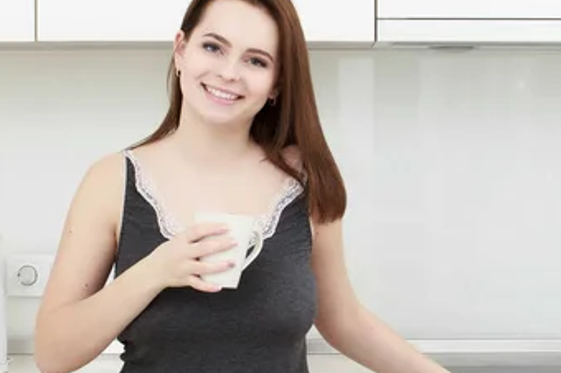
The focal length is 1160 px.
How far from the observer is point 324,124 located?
2.31 meters

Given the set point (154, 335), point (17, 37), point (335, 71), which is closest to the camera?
point (154, 335)

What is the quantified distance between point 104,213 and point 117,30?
17.2 inches

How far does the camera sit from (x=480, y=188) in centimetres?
231

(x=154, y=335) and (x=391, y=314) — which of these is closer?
(x=154, y=335)

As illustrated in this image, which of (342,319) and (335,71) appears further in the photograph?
(335,71)

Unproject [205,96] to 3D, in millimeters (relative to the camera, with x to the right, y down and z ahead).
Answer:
(-101, -121, 1573)

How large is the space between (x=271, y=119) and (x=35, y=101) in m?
0.78

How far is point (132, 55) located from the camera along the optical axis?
2323mm

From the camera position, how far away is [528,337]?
7.60 feet

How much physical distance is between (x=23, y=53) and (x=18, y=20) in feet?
1.33

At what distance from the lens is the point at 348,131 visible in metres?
2.31

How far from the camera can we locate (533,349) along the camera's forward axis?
230 centimetres

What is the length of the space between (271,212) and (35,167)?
0.85 metres

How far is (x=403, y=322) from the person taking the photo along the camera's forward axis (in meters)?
2.33

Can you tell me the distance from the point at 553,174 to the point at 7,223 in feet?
3.61

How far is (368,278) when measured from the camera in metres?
2.33

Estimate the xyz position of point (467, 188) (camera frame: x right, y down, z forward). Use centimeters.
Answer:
(38, 0, 232)

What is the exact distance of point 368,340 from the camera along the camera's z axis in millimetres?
1754

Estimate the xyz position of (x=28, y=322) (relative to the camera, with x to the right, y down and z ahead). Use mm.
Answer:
(-500, 271, 2342)

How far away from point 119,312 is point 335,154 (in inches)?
35.1

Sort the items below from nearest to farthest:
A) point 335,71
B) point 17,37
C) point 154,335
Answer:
1. point 154,335
2. point 17,37
3. point 335,71

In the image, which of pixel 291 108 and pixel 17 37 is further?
pixel 17 37
